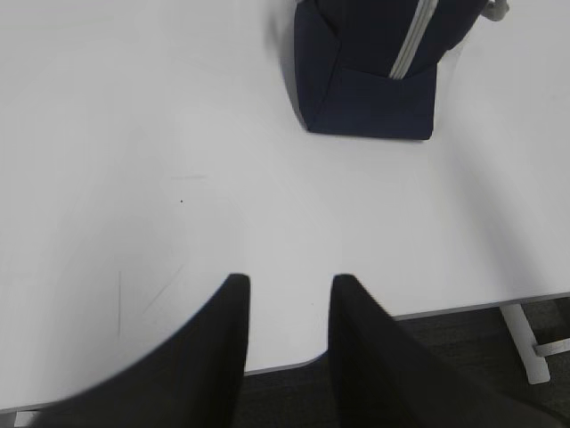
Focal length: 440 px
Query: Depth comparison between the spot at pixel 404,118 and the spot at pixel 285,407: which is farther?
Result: spot at pixel 285,407
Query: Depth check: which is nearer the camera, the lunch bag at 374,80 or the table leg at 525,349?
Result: lunch bag
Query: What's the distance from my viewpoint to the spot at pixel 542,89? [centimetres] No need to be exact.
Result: 54
